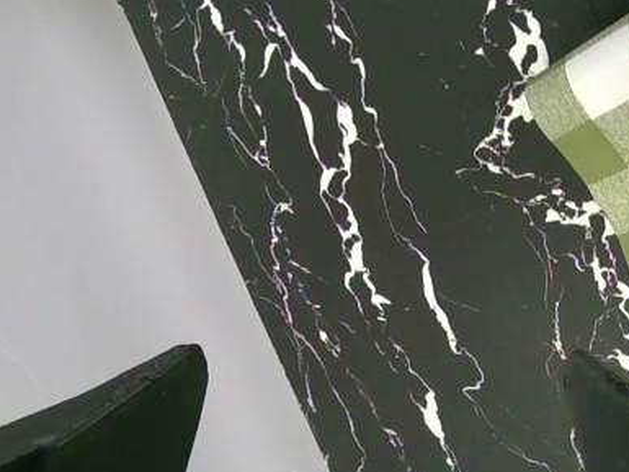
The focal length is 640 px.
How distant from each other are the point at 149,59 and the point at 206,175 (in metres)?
0.086

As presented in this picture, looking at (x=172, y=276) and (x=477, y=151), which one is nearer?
(x=477, y=151)

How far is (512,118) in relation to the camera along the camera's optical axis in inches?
10.29

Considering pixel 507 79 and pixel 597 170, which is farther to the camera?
pixel 507 79

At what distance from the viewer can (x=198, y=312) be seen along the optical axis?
47.7cm

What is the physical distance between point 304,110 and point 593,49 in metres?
0.172

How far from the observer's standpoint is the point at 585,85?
213 millimetres

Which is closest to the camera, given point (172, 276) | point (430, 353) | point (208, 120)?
point (430, 353)

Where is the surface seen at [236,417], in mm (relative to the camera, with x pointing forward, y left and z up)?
(465, 56, -132)

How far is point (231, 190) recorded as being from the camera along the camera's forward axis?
16.35 inches

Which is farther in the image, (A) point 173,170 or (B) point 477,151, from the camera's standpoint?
(A) point 173,170

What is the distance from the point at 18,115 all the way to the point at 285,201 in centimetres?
19.9

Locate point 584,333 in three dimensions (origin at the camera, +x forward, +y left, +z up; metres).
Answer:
(0.260, -0.116, -0.042)

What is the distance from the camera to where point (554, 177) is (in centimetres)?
25.4

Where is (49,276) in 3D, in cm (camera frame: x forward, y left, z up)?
(42.7, 16.7, -2.7)

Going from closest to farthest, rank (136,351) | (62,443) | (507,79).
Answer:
(62,443) → (507,79) → (136,351)

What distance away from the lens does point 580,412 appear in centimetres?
13.3

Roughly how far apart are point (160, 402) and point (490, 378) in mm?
217

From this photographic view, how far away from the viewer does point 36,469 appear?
0.081 meters

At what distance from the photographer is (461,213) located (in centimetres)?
29.1

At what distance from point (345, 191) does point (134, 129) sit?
0.219 metres

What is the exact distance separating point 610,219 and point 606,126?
3.9 centimetres

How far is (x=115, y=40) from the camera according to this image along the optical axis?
50.9 centimetres
